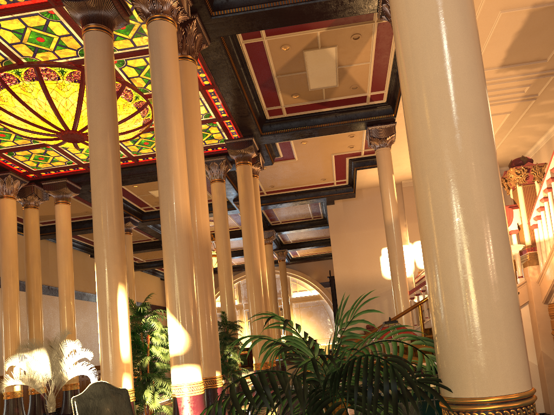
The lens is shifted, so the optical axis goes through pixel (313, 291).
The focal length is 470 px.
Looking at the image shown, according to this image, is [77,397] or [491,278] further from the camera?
[77,397]

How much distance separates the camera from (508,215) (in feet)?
20.3

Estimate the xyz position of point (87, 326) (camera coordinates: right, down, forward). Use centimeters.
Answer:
(-916, 144, 1910)

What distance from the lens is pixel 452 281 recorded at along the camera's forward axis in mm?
1813

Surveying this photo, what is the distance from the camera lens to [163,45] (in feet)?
18.7

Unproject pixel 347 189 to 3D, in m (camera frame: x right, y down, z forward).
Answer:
(1.05, -3.32, 15.41)

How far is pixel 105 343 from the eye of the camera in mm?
5369

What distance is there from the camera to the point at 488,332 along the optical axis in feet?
5.75

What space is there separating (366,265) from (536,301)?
10319 millimetres

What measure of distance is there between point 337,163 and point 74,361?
28.0 ft

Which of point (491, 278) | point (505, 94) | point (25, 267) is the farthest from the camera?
point (25, 267)

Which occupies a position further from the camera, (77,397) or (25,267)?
(25,267)

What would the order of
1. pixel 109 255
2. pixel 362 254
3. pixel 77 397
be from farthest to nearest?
pixel 362 254, pixel 109 255, pixel 77 397

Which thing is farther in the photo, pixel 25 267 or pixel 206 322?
pixel 25 267

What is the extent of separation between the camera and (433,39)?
1.89 meters

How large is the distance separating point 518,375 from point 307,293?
83.9 ft

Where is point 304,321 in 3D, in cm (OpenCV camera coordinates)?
(-51, 177, 2716)

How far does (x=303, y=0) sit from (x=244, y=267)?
21.0 meters

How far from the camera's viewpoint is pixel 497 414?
172cm

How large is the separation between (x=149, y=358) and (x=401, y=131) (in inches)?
348

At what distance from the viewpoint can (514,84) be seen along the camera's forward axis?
10.3 metres

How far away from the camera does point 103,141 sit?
18.5 ft

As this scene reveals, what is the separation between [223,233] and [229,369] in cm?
330
